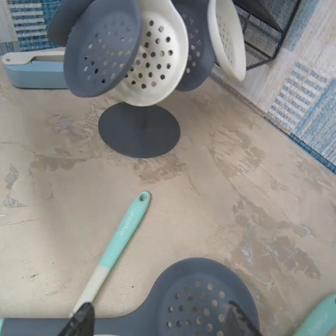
Estimate the sideways and vertical offset of the dark rack at (138, 128) from the gripper's line of sight. Answer: 3.8 centimeters left / 0.0 centimeters up
In the direction the gripper is pointing, how far off is the dark rack at (138, 128)? Answer: 32.8 centimeters
